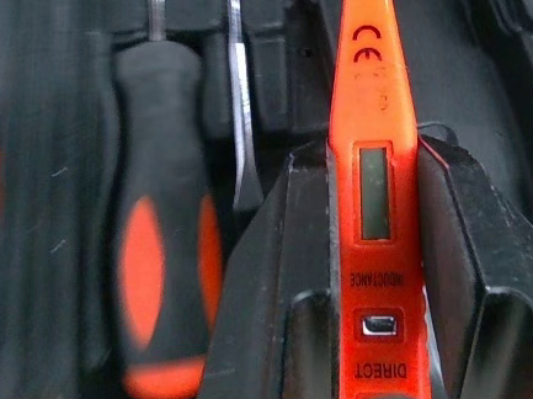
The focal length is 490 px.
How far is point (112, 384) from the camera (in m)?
0.106
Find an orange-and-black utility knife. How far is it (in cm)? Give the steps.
Pixel: (384, 360)
Edge pixels: (330, 131), (416, 128)
Apparent span = √((416 − 330)² + (131 − 128)²) = 86 px
Physical span ≈ 1.5 cm
Distance from the camera = focal length × physical span ÷ apparent span = 490 × 1.5 ÷ 86 = 8.5 cm
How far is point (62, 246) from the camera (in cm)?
11.1
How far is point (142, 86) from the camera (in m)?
0.128
